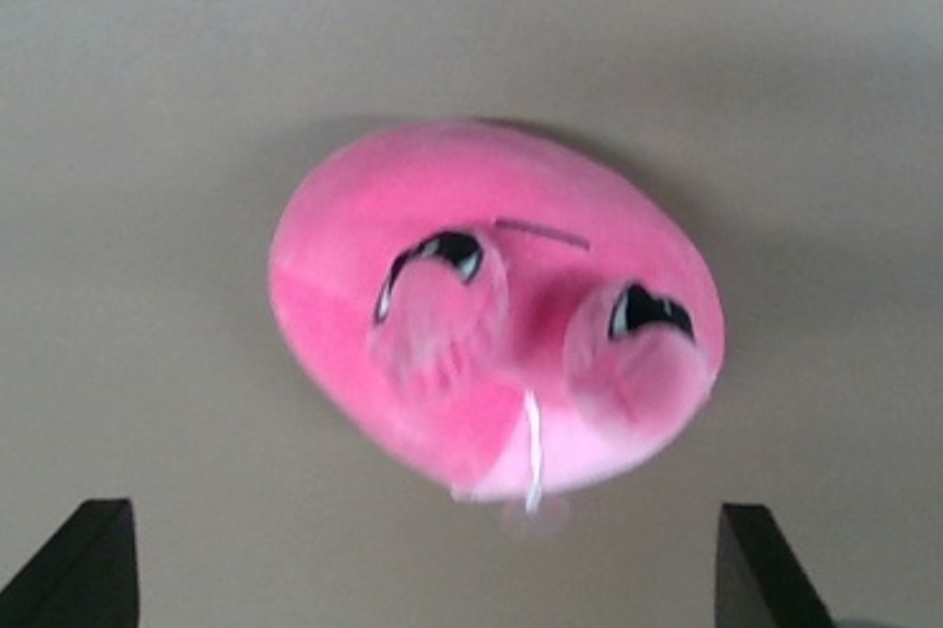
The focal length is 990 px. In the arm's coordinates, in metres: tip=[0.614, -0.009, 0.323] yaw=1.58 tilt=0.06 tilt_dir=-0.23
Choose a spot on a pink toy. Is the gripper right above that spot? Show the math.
Pink toy: pixel (512, 319)
Going straight down, the gripper lands at: (460, 330)
Error right in the picture ≈ 0.015 m
Error up in the picture ≈ -0.006 m
Picture right, in the arm's axes = (cos(yaw), sin(yaw)) = (cos(1.58), sin(1.58)) = (-0.009, 1.000)
Picture up, in the arm's axes = (-sin(yaw), cos(yaw)) = (-1.000, -0.009)
Move = error right × picture right + error up × picture up = 0.015 × (-0.009, 1.000) + (-0.006) × (-1.000, -0.009) = (0.006, 0.015) m
New position = tip + move = (0.614, -0.009) + (0.006, 0.015) = (0.620, 0.006) m
Distance to move = √(0.006² + 0.015²) = 0.016 m
Lined up (within 0.02 m)? 0.016 < 0.02, so yes
